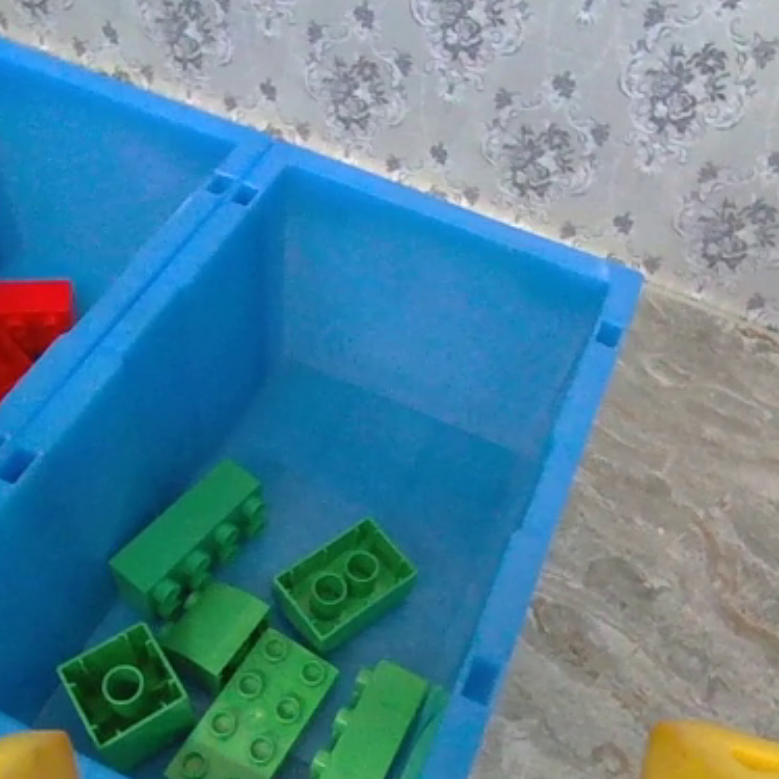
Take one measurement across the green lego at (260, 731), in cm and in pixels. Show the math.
Physical size ~ 3.0 cm
Endpoints: (214, 701), (287, 749)
Size in the image = sqrt((287 - 214)**2 + (749 - 701)**2) = 87 px
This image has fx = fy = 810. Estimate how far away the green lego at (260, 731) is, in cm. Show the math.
Depth = focal length * physical size / size in the image = 810 * 3.0 / 87 = 27.9 cm
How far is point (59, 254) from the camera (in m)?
0.412
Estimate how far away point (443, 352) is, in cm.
35.2
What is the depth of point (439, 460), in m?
0.374
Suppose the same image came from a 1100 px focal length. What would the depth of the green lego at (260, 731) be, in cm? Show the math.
Depth = focal length * physical size / size in the image = 1100 * 3.0 / 87 = 37.9 cm
